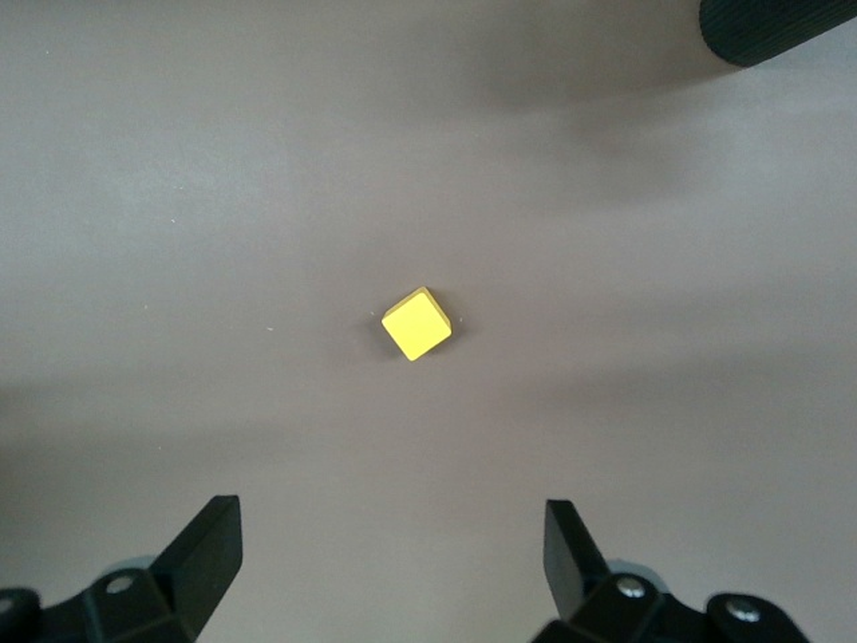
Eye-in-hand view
What width must the gripper clear to close on the yellow block in mm? Format: JSON
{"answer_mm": 53}
Depth of the yellow block from the viewer in mm? Format: JSON
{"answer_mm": 485}
